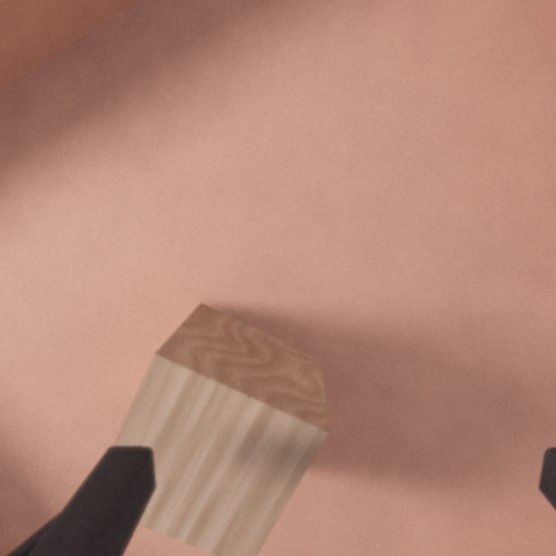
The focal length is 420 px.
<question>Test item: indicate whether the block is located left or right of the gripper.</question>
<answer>To center on the block, the arm must translate left.</answer>
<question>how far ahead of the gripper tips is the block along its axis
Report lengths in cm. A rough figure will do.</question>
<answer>The axial distance from the jaws to the block is 1 cm.</answer>
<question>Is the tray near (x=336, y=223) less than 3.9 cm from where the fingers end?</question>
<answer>No</answer>
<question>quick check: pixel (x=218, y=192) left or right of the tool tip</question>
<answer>To line up with pixel (x=218, y=192), the gripper must shift left.</answer>
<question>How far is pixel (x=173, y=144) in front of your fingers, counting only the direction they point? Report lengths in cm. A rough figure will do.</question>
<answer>Pixel (x=173, y=144) lies ahead of the gripper tips, along the gripper axis, by 5 cm.</answer>
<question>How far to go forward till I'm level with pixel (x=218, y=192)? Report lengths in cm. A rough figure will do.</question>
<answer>To be level with pixel (x=218, y=192), the gripper must still advance 5 cm.</answer>
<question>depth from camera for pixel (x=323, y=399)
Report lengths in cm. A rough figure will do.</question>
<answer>Looking through the camera, pixel (x=323, y=399) is about 11 cm away.</answer>
